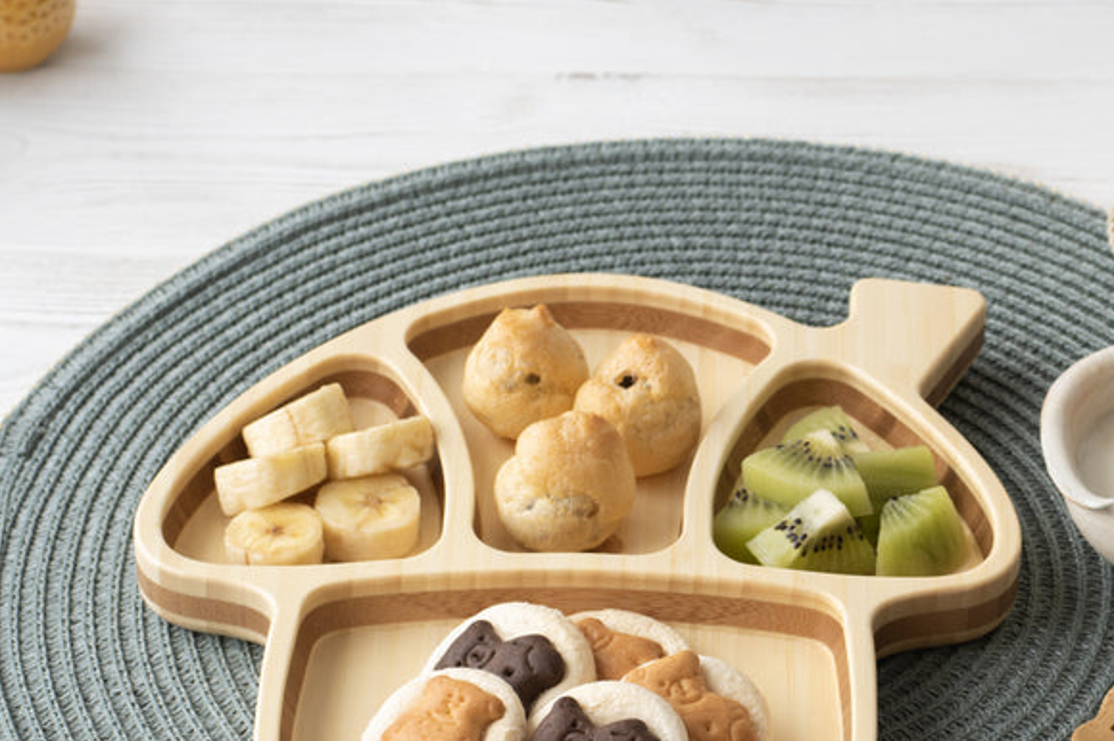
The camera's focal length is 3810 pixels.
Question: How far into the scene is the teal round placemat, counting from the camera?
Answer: That's 36.7 inches.

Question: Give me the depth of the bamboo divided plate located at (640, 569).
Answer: Around 37.1 inches.

